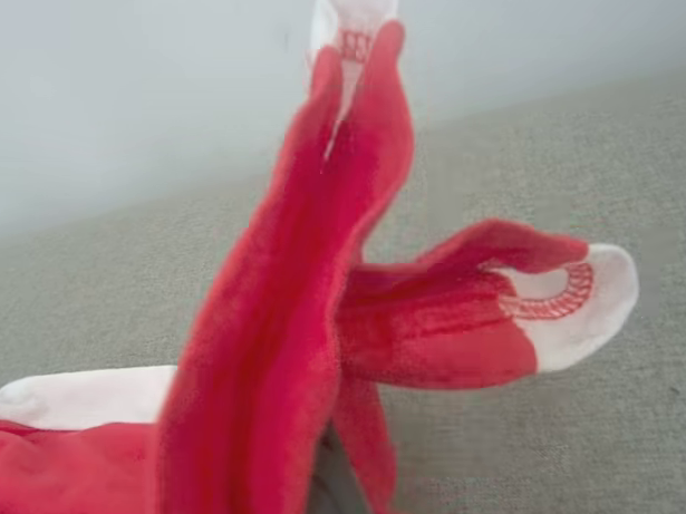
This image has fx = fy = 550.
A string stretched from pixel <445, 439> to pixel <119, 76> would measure 39.5 cm.
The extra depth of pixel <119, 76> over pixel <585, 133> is 16.8 cm.
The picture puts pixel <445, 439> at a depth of 18.1 cm.
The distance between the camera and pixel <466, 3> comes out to 40.0 cm.
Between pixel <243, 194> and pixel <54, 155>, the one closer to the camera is pixel <243, 194>.
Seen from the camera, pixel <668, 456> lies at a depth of 16.0 cm.
